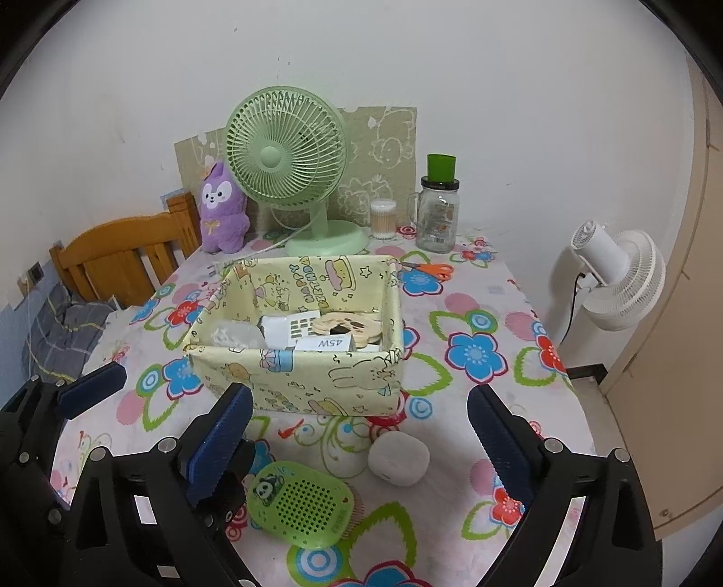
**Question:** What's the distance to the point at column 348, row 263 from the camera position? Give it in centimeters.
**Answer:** 32.3 cm

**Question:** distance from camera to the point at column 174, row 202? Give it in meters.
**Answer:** 0.570 m

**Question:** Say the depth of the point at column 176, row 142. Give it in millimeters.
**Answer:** 507 mm

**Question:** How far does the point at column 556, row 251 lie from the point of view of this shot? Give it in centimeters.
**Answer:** 64.7 cm

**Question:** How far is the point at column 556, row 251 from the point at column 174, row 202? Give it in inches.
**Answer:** 41.7 in

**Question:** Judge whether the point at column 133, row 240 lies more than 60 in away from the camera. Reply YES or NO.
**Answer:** NO

